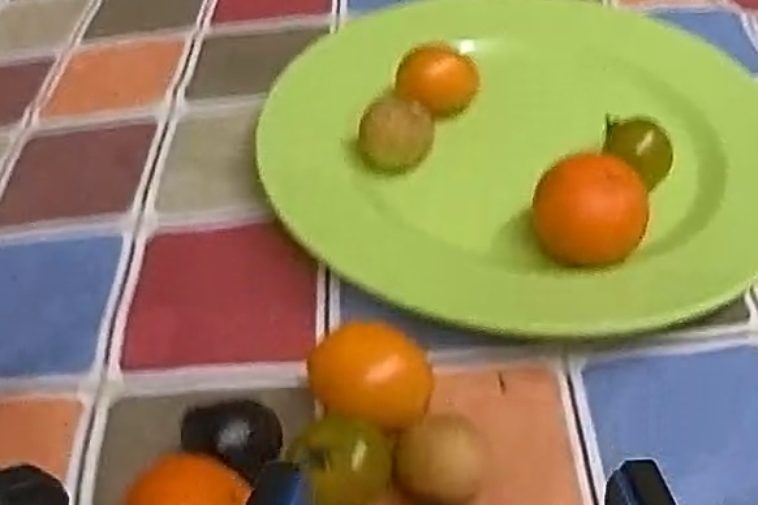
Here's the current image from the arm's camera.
Of the green tomato @ (x=341, y=457) and the green plate @ (x=443, y=240), nearest the camera position is the green tomato.
From the image, the width of the small orange @ (x=588, y=198) is estimated at 3.9cm.
The straight-line distance between the tan round fruit @ (x=443, y=457) and the small orange @ (x=588, y=198) is 10.2cm.
Between the tan round fruit @ (x=443, y=457) and the small orange @ (x=588, y=198), the one that lies farther from the camera is the small orange.
The real-world distance between the green plate @ (x=443, y=240) and the green tomato @ (x=341, y=457) is approximately 10.6cm.
